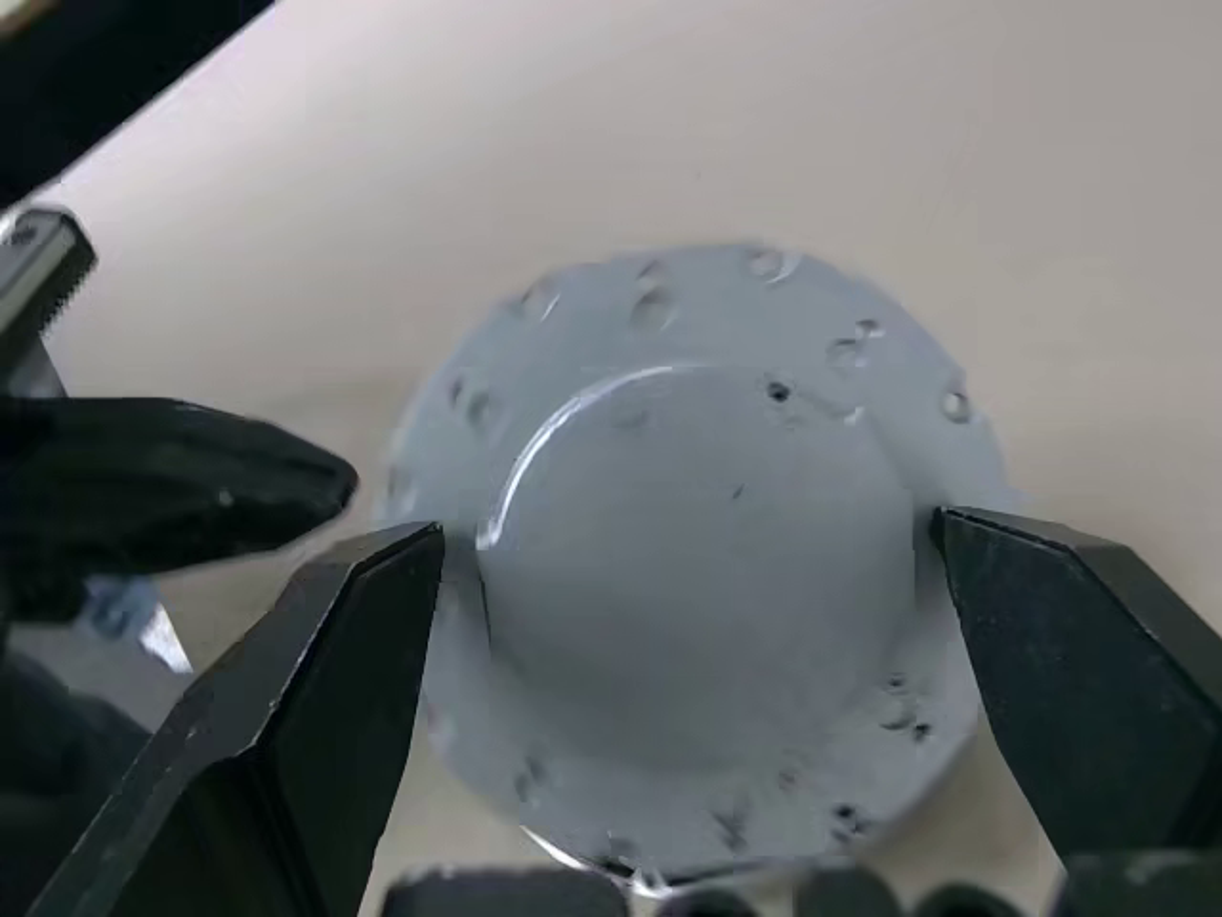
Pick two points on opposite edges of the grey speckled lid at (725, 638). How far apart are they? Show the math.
Real size ≈ 7.9 cm
Edge pixels: (642, 252), (775, 867)
Apparent size = √((775 - 642)² + (867 - 252)²) = 629 px
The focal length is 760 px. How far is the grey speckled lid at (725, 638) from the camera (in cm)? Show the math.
Depth = focal length × real size / apparent size = 760 × 7.9 / 629 = 9.5 cm
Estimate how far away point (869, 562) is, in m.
0.098
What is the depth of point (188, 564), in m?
0.154
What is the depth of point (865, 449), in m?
0.099
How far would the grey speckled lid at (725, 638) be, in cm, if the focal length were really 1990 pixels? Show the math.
Depth = focal length × real size / apparent size = 1990 × 7.9 / 629 = 25.0 cm
